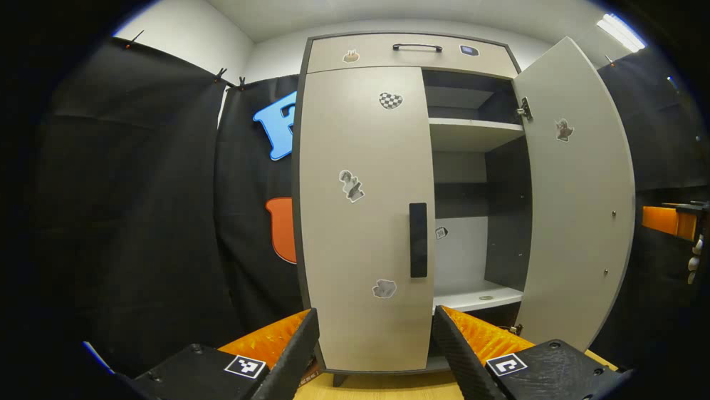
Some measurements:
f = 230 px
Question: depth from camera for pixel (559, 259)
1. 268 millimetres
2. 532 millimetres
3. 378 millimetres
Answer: 1

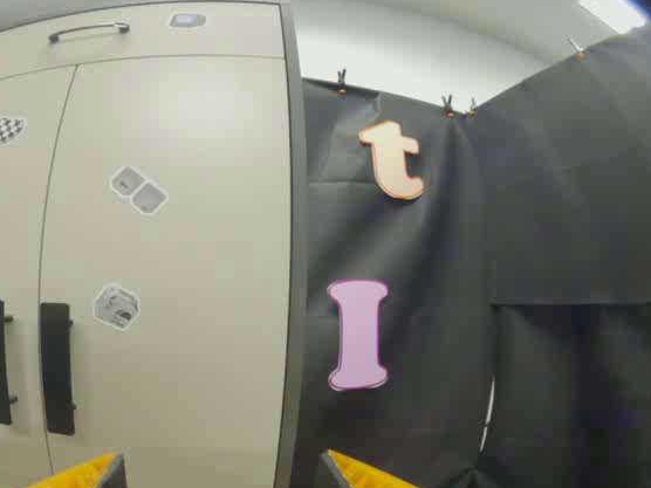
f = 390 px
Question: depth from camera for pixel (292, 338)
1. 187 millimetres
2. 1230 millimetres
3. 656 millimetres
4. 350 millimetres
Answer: 4

